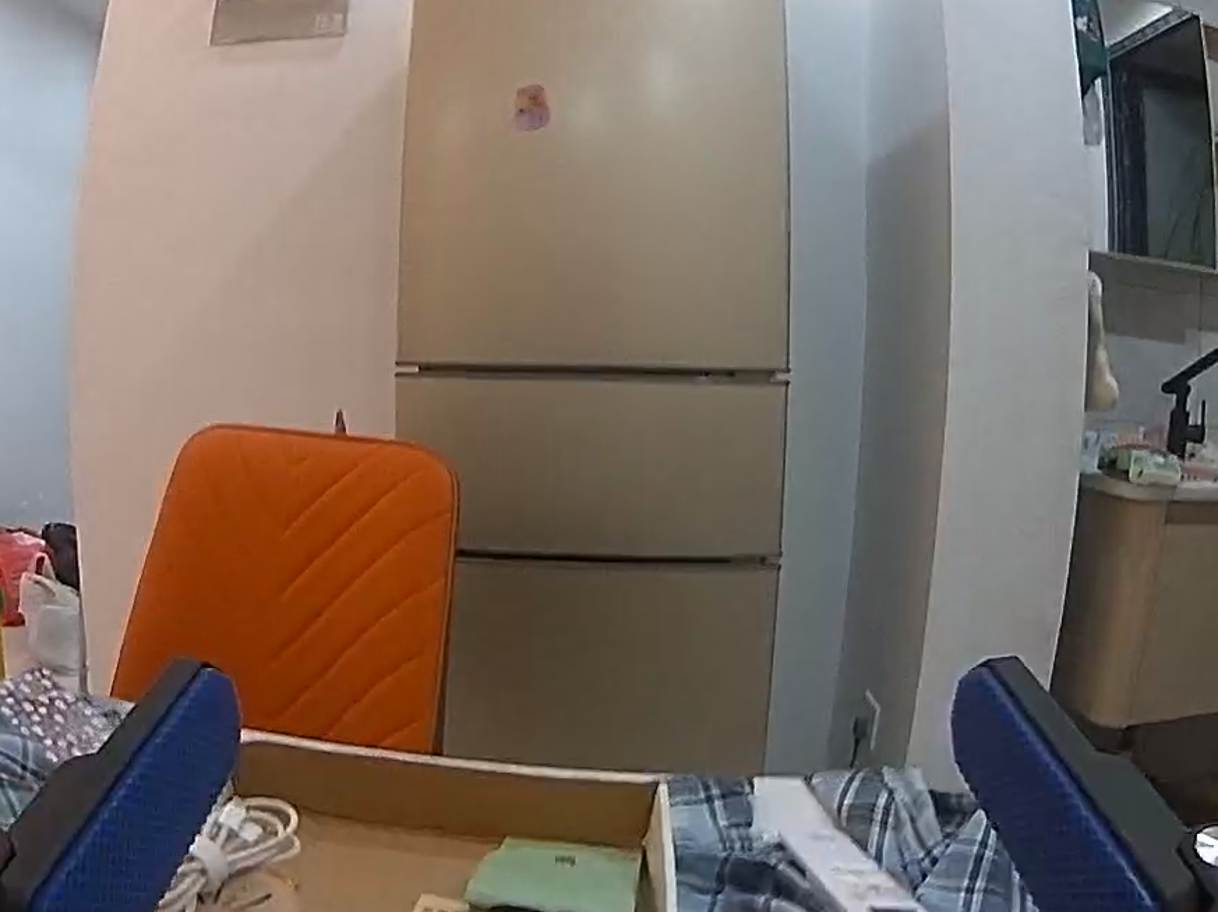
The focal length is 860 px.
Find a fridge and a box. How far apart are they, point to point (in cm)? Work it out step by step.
Fridge: at (596, 80), depth ≈ 107.4 cm
Box: at (394, 829), depth ≈ 39.7 cm
Offset across the image ≈ 66.3 cm
Depth offset = 107.4 - 39.7 = 67.7 cm
Straight-line distance = sqrt(offset across the image^2 + depth offset^2) = sqrt(66.3^2 + 67.7^2) = 94.8 cm
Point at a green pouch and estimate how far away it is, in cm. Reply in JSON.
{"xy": [557, 879], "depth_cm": 33.4}
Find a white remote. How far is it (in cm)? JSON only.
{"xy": [875, 904], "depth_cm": 30.4}
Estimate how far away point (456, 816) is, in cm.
39.8
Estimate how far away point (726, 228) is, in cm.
108.3
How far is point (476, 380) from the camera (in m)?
1.105
